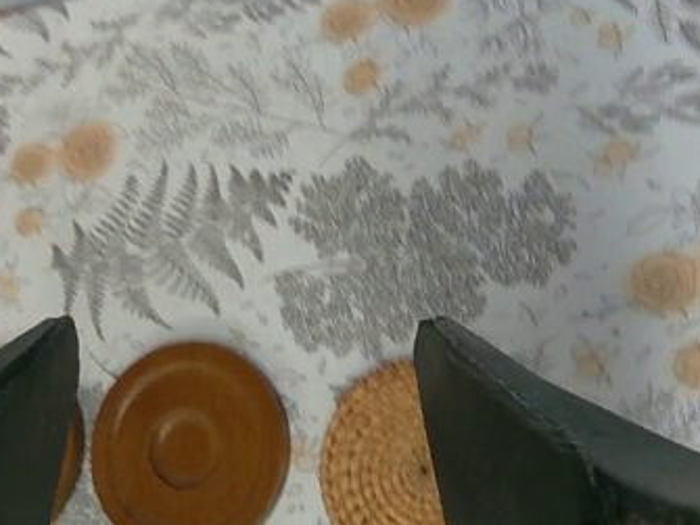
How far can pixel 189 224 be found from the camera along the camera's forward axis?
0.460 metres

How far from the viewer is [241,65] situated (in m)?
0.478

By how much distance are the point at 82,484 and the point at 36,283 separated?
123mm

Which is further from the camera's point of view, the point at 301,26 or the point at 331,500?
the point at 301,26

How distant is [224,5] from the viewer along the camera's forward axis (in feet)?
1.613

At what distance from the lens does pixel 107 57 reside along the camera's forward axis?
1.651ft

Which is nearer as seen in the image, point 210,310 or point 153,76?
point 210,310

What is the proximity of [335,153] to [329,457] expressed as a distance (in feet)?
0.528

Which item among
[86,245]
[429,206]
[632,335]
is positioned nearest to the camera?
[632,335]

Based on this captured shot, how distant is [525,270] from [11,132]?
330 millimetres

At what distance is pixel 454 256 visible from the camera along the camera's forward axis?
420 mm

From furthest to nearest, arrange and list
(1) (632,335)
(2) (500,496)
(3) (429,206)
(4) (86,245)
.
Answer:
(4) (86,245) > (3) (429,206) > (1) (632,335) > (2) (500,496)

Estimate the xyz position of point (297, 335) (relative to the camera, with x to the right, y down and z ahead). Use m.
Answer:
(-0.028, 0.038, 0.429)

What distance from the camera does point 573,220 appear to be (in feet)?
1.351

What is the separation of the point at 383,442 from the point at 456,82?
0.191m

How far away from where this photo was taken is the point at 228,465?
0.411 meters

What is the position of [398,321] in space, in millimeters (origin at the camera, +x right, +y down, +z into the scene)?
(23, 29, 419)

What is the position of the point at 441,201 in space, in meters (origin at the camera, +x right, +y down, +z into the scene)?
(0.046, -0.031, 0.429)

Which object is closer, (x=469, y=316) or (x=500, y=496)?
(x=500, y=496)

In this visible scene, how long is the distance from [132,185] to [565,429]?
1.359ft

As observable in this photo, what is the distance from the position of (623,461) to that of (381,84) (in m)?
0.386

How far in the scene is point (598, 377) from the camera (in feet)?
1.283

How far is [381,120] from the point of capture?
0.448 meters
